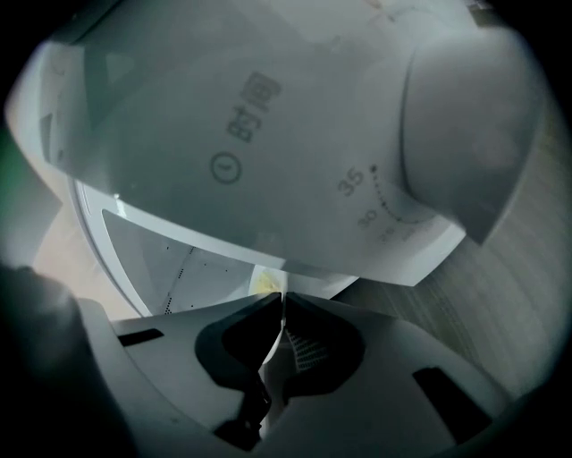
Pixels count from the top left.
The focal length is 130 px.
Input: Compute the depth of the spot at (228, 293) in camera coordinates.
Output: Approximately 349 millimetres.
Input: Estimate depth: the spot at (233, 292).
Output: Approximately 356 millimetres.
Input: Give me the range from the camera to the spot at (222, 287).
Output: Approximately 355 millimetres.
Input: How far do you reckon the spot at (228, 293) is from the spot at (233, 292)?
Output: Approximately 15 millimetres.
